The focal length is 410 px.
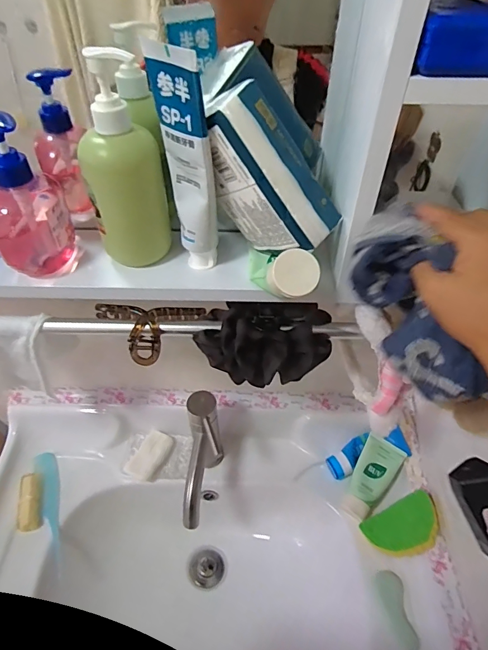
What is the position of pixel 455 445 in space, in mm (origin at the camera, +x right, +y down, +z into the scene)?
(333, 189, 646)

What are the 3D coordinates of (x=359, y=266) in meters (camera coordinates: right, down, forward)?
(0.099, -0.050, 0.350)

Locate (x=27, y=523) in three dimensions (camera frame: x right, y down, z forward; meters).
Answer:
(-0.340, 0.312, 0.644)

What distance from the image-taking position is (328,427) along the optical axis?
2.356 ft

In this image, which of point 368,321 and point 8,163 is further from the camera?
point 368,321

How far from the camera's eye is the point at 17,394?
2.361ft

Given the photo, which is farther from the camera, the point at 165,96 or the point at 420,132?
the point at 420,132

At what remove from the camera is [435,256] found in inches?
11.73

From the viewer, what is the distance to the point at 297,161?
0.345 metres

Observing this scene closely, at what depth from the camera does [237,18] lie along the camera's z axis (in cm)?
72.5

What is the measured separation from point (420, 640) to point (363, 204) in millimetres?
596

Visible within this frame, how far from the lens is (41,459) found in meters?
0.716

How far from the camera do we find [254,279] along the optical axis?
40.6 centimetres

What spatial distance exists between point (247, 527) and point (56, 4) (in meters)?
1.930

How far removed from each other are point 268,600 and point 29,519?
40.9 cm

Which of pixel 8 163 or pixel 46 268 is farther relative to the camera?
pixel 46 268

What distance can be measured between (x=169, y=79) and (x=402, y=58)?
16.3 centimetres

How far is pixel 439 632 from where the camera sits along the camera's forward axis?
1.823 ft

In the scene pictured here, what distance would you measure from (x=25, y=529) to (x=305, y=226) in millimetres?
631

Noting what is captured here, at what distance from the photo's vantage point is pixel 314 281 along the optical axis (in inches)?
14.40

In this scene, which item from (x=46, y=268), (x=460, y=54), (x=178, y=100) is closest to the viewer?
(x=460, y=54)

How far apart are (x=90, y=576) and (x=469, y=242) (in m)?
0.725

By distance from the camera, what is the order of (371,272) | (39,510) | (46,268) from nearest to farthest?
1. (371,272)
2. (46,268)
3. (39,510)
